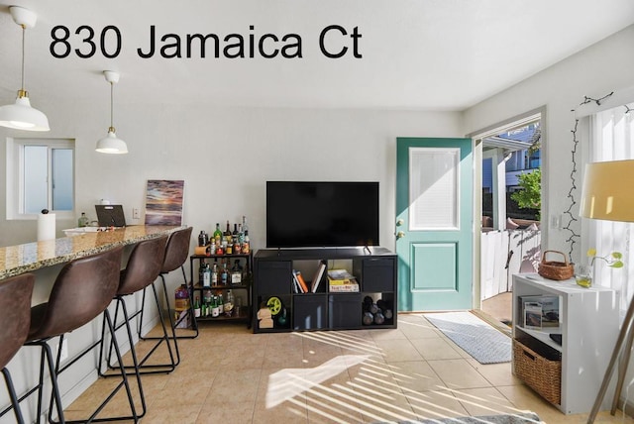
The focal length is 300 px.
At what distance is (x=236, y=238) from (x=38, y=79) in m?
2.19

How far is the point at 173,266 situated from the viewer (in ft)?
7.82

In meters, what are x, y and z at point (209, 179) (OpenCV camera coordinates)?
(-1.17, -0.35, 3.30)

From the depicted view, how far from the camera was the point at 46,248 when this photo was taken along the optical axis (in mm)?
1599

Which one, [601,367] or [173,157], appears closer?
[601,367]

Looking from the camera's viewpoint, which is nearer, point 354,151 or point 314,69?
point 314,69

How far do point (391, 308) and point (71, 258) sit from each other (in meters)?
2.61

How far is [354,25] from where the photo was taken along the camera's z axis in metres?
1.85

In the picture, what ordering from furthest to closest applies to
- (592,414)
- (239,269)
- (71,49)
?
(239,269)
(71,49)
(592,414)

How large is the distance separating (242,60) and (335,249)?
6.69ft

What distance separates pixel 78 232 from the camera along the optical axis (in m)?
2.93

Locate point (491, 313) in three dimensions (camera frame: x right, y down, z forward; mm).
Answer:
(1991, 1156, 3455)

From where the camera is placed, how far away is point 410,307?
3.37 m

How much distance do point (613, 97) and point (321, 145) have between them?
7.67ft

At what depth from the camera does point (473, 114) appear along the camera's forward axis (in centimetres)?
335

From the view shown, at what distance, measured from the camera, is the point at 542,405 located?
1871 mm

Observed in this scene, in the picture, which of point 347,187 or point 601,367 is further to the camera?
point 347,187

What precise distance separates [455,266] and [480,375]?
1.36 m

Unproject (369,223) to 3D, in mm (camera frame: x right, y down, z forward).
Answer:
(544, 119, 3174)

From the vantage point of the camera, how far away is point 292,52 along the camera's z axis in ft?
7.01

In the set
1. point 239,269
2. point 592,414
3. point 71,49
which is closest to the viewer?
point 592,414

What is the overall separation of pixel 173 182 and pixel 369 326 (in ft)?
8.28

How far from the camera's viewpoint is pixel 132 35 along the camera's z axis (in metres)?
1.95
